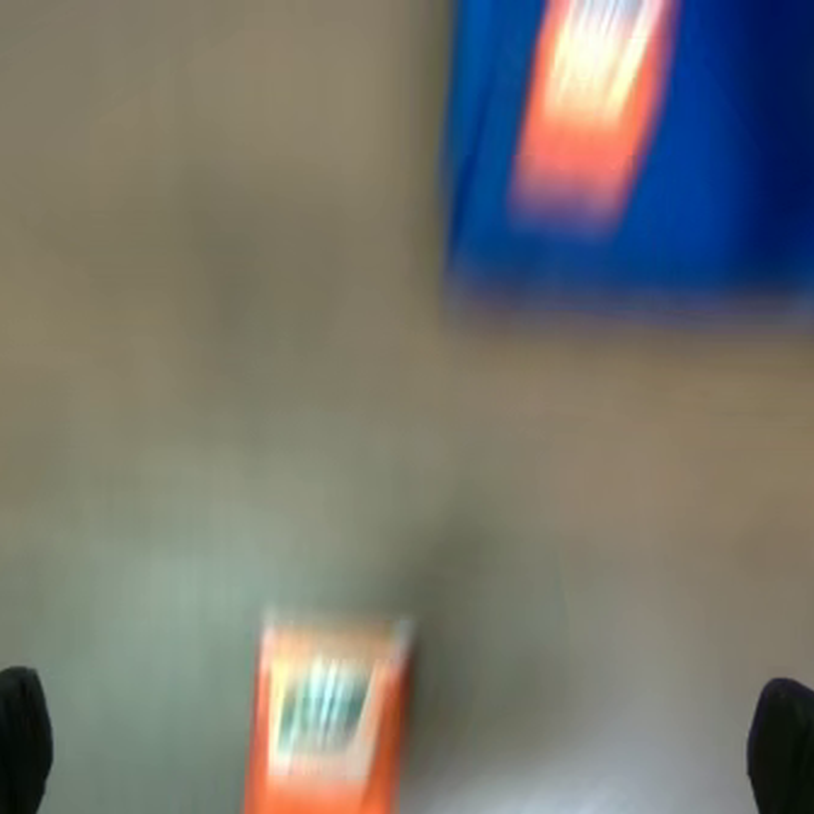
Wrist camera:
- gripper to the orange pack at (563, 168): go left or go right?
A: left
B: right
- B
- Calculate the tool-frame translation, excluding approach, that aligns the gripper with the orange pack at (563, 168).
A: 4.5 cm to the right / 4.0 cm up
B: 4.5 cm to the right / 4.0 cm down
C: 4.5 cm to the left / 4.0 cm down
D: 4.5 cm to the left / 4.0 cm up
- A
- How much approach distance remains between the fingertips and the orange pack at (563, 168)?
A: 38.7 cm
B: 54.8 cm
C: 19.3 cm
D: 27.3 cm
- C
